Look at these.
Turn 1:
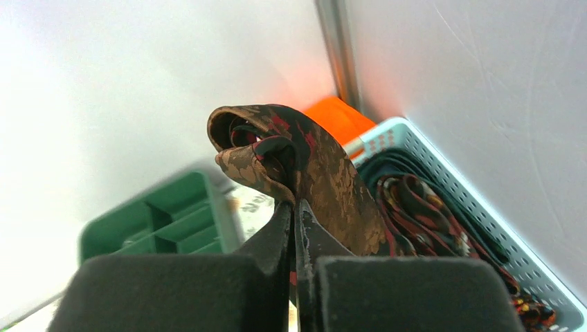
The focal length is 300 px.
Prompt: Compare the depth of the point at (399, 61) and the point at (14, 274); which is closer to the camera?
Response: The point at (399, 61)

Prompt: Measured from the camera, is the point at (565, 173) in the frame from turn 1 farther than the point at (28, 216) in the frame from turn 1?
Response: No

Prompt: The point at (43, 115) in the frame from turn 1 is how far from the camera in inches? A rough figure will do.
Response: About 13 inches

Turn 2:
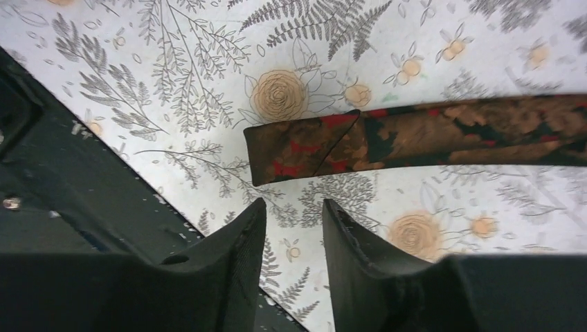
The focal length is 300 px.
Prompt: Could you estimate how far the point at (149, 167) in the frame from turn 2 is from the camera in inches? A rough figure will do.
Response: About 9 inches

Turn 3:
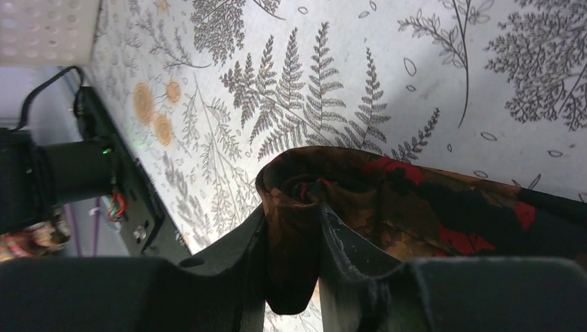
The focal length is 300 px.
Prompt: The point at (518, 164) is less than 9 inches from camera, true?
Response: Yes

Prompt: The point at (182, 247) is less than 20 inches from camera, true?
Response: Yes

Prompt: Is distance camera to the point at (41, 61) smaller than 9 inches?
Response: No

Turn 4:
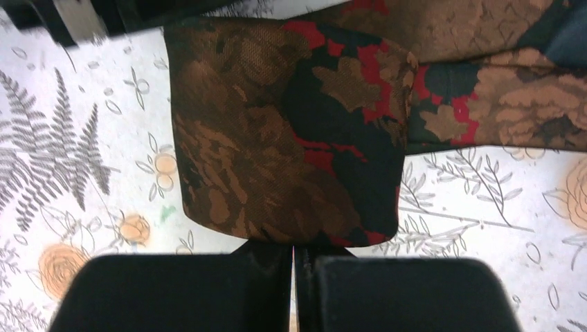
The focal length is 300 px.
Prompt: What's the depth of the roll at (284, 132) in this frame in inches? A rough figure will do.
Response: About 4 inches

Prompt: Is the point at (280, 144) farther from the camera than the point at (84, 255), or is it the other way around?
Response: The point at (84, 255)

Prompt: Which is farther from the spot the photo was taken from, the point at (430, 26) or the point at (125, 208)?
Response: The point at (125, 208)

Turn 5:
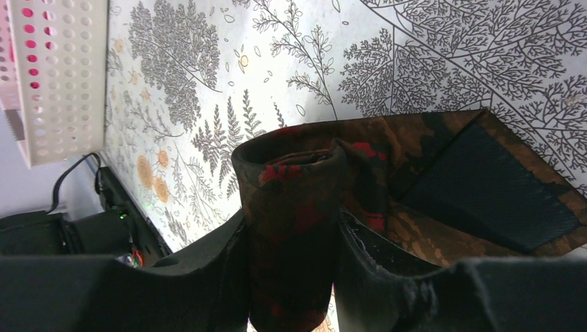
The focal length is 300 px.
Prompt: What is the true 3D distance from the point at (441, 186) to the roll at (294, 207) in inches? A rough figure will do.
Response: About 3 inches

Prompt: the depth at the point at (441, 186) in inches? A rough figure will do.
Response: About 5 inches

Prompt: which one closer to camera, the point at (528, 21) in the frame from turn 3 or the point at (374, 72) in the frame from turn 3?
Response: The point at (528, 21) in the frame from turn 3

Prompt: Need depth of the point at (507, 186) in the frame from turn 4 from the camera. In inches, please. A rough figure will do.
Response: About 5 inches

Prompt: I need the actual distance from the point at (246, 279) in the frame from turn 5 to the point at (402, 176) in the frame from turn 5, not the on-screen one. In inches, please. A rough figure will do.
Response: About 3 inches

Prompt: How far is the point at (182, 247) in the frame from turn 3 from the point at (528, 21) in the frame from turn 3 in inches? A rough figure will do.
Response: About 11 inches

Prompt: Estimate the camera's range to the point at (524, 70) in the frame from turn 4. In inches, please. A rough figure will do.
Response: About 5 inches

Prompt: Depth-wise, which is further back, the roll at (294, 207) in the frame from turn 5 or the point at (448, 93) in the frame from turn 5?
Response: The point at (448, 93) in the frame from turn 5

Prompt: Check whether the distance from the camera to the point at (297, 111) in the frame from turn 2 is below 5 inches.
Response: No

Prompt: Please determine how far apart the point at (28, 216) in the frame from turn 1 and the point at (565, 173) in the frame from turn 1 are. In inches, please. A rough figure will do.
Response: About 24 inches

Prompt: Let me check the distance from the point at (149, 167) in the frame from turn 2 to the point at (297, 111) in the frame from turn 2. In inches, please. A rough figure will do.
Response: About 5 inches

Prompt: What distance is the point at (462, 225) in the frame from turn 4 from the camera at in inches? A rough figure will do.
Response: About 6 inches

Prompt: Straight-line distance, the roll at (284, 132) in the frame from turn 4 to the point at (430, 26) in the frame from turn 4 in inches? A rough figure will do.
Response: About 3 inches

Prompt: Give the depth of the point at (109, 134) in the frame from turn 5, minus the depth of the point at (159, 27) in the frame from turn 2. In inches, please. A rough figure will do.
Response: 7 inches

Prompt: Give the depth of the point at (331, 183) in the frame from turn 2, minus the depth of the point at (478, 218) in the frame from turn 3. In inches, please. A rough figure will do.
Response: 4 inches

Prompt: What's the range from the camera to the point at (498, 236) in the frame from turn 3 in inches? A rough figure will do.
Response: About 5 inches

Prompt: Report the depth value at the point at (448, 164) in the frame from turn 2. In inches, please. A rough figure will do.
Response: About 9 inches

